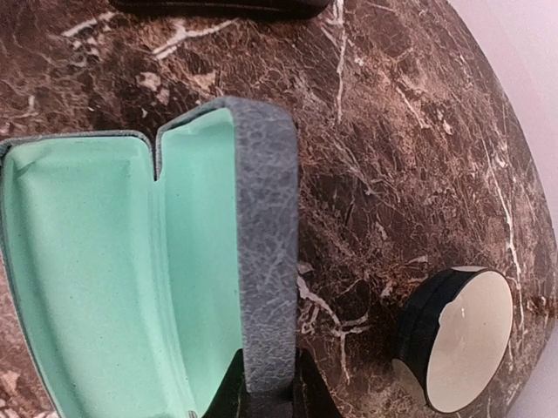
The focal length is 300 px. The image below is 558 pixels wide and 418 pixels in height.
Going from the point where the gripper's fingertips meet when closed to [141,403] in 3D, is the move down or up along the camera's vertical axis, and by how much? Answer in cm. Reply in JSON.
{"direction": "down", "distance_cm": 5.1}

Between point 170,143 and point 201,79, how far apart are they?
0.097m

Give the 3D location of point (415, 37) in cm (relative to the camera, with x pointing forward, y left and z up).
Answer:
(24.1, -14.5, 17.2)

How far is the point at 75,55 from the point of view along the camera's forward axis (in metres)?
0.151

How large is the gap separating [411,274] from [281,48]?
202 mm

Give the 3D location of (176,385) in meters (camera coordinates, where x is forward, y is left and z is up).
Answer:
(0.131, 0.049, -0.091)

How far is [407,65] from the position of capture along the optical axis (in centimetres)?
23.4

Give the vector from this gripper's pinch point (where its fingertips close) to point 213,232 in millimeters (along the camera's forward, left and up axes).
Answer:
(11, 21, 44)

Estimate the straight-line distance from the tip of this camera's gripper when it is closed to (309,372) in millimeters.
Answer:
27

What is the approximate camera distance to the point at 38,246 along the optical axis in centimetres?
9.6

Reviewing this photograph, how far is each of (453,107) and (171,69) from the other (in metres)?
0.261

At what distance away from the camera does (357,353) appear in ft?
0.666

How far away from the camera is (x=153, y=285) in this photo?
0.123 metres

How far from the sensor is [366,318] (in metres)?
0.206

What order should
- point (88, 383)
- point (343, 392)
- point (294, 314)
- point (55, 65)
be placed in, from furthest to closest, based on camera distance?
point (343, 392) → point (55, 65) → point (88, 383) → point (294, 314)

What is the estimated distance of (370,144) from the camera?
8.42 inches

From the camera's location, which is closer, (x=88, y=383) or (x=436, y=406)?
(x=88, y=383)

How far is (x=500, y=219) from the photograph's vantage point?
26.9 centimetres

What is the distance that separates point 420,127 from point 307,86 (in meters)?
0.111

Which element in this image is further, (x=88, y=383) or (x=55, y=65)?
(x=55, y=65)

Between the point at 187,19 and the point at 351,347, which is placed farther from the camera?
the point at 351,347

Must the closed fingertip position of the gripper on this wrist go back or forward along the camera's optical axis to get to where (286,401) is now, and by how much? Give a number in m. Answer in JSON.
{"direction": "back", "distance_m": 0.028}

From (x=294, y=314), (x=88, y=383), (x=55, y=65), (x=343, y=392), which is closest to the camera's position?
(x=294, y=314)

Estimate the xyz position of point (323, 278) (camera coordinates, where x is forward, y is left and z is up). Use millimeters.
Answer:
(197, -36, -46)

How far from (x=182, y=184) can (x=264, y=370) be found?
0.073m

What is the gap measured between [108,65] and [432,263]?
0.290 meters

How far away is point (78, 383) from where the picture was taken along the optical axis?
0.351 ft
